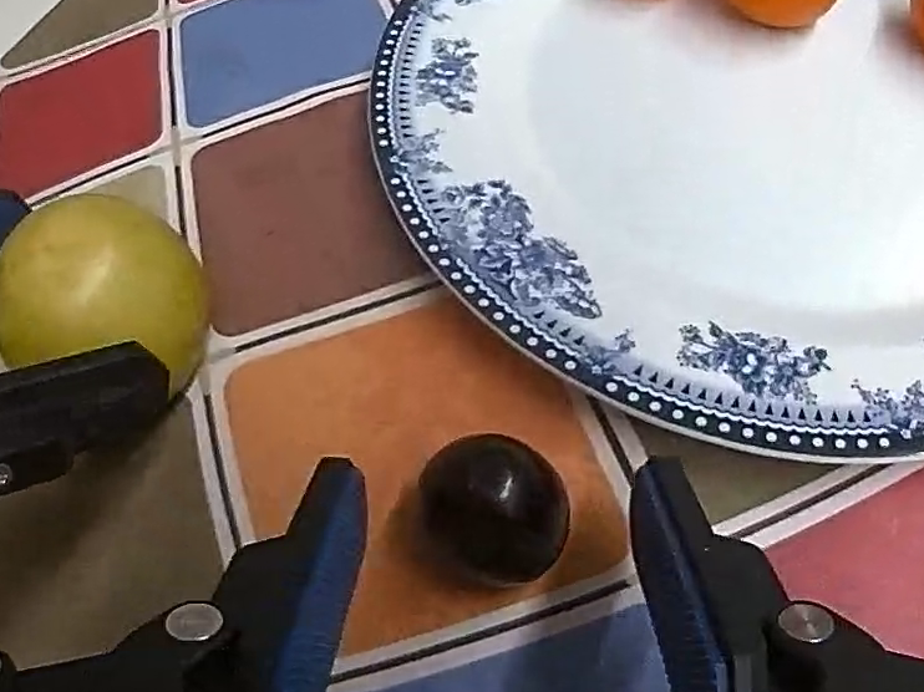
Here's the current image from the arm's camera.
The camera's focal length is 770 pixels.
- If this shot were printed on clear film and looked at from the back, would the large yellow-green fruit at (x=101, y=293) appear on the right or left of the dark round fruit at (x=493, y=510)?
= right
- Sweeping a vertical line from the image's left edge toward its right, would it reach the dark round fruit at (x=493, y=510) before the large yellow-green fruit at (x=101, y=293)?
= no
